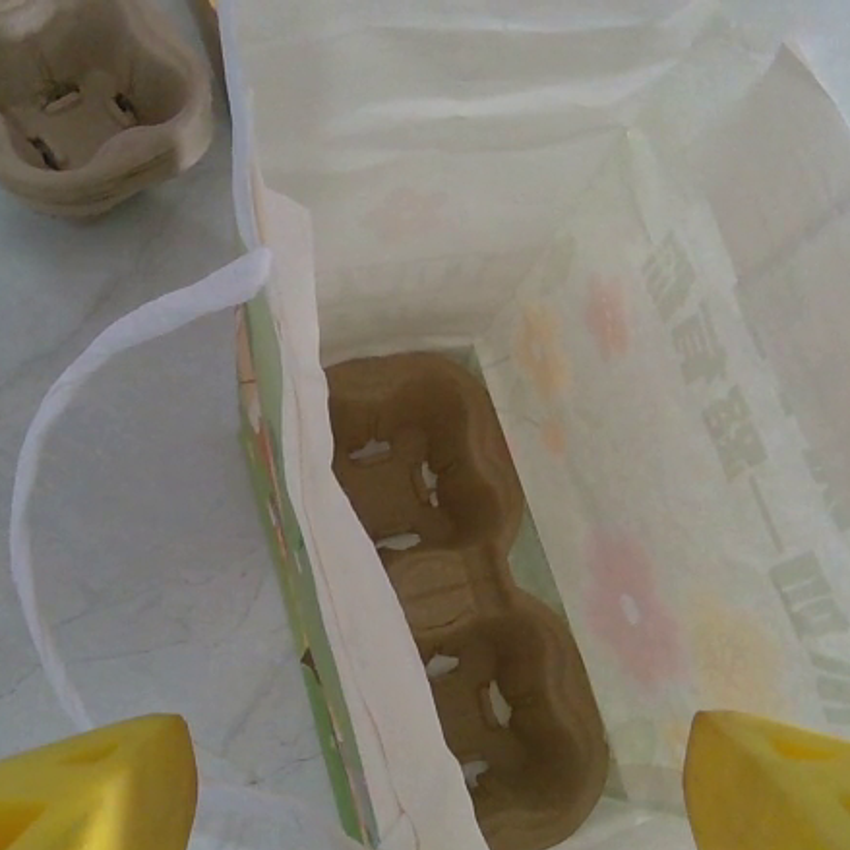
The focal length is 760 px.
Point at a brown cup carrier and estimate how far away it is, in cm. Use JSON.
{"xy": [425, 463], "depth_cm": 36.4}
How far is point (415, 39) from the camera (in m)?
0.171
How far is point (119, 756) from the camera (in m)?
0.078
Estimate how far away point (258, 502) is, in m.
0.354
